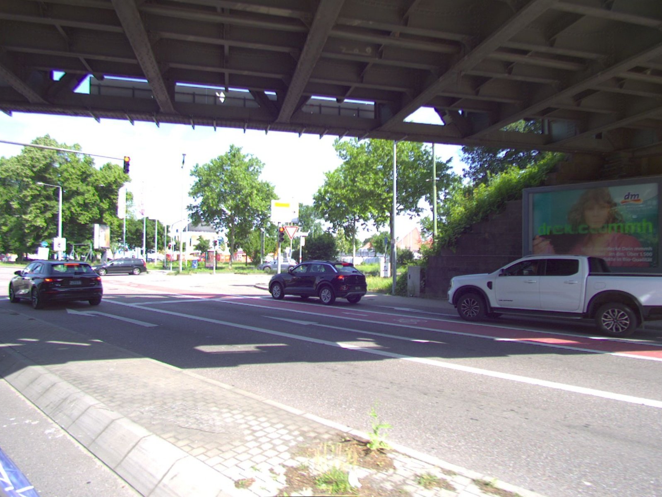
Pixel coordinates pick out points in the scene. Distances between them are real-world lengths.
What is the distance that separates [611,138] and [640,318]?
24.6 feet

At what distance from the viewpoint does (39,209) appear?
67.5 m

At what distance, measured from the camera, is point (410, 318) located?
37.1 ft

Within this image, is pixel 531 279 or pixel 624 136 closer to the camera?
pixel 531 279

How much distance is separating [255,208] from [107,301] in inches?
1192

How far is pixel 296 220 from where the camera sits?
74.1 feet

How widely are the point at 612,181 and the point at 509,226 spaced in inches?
133

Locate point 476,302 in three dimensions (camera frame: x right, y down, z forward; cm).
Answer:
(393, 142, 1135)

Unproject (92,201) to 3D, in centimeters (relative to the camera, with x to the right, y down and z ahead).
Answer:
(-4059, -768, 6878)

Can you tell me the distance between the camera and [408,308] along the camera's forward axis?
14.3 metres

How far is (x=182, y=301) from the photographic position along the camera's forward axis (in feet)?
47.8

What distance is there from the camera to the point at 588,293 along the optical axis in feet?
31.8

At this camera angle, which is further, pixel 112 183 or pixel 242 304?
pixel 112 183

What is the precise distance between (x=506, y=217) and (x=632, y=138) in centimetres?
448

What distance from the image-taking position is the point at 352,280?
1470 cm

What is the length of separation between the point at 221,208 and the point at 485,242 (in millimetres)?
33432

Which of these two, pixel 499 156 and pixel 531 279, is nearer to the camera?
pixel 531 279

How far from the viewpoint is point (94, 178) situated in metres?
69.5

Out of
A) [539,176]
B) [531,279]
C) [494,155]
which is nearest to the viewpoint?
[531,279]

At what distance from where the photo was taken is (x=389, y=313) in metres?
12.4

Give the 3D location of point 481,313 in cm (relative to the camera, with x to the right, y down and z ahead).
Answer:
(402, 169, 1121)

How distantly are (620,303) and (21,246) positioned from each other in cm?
8695

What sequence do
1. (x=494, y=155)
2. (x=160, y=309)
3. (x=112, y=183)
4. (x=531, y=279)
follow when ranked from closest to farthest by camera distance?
(x=531, y=279) → (x=160, y=309) → (x=494, y=155) → (x=112, y=183)
